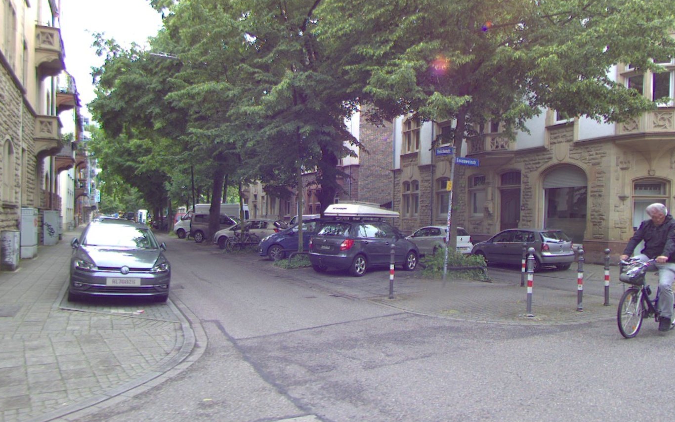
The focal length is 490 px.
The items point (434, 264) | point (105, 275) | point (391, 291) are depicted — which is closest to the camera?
point (105, 275)

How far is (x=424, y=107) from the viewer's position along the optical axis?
10.8 meters

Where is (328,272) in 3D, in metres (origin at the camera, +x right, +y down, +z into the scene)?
(-0.27, 1.60, 13.29)

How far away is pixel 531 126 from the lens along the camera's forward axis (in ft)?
71.4

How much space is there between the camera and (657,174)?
18.3 metres

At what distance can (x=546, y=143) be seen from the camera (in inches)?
828

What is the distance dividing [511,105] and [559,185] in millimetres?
14299

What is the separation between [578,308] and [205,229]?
22.0 m

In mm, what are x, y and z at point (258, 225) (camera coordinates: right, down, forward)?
(-3786, 672, 23098)

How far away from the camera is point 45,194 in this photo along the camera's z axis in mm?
25418

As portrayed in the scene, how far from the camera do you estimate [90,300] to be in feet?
27.1

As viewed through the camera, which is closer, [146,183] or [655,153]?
[655,153]

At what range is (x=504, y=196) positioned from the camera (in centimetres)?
2388

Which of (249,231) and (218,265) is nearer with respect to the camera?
(218,265)

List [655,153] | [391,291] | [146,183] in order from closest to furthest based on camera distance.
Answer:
[391,291]
[655,153]
[146,183]

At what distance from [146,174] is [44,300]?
42.8 metres

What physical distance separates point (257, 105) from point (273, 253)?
611 cm

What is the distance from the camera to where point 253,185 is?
5912cm

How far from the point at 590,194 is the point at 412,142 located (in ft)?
40.8

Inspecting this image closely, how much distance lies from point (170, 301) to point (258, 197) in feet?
160

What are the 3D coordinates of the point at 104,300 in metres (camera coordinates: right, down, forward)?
(-4.11, 1.51, 8.31)

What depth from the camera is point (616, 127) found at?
1836 centimetres

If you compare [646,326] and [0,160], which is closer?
[646,326]
